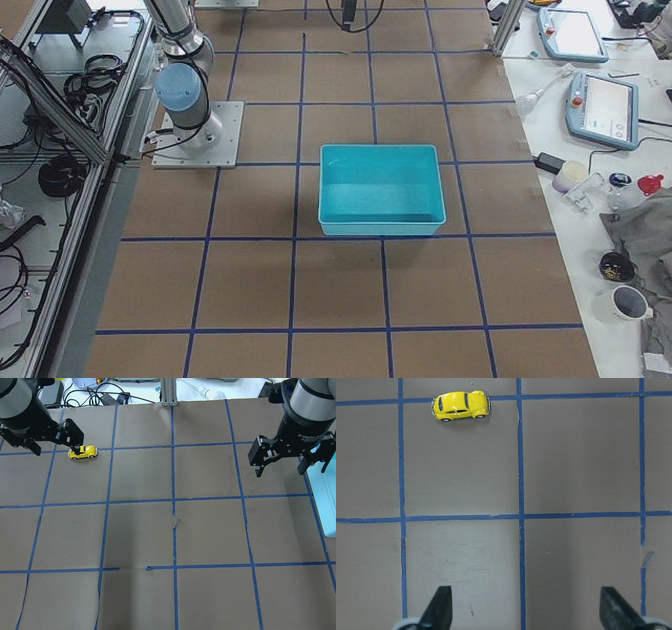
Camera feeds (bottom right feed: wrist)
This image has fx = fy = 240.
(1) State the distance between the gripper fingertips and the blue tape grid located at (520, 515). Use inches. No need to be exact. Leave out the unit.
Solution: 13
